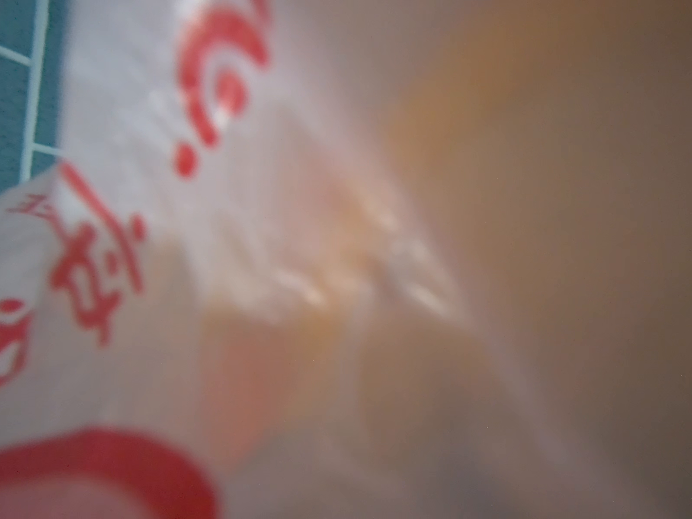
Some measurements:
<question>Find the depth of the point at column 299, row 486. (Unit: centimetres)</question>
<answer>~6.8 cm.</answer>
<question>What's the camera's distance to the point at column 429, row 499 (centimetres)?</question>
<answer>~6.6 cm.</answer>
<question>What's the range from the camera to the point at column 49, row 77 (centimetres)?</question>
<answer>~27.8 cm.</answer>
<question>depth of the point at column 289, row 476
(Unit: centimetres)</question>
<answer>~7.0 cm.</answer>
